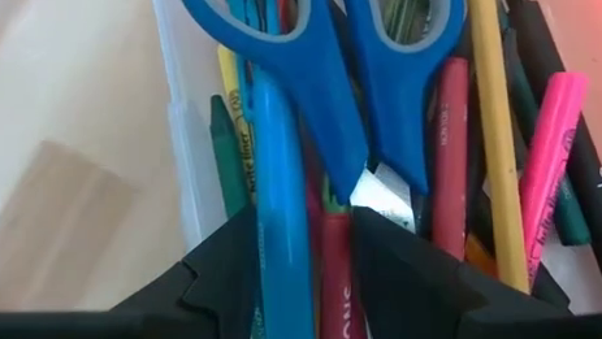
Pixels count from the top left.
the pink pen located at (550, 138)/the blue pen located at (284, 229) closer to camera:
the blue pen
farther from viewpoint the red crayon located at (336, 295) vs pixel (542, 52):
pixel (542, 52)
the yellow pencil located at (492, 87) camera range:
12 cm
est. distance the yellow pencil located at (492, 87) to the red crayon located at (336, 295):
7 cm
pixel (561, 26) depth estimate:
14 cm
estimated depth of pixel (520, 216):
11 cm
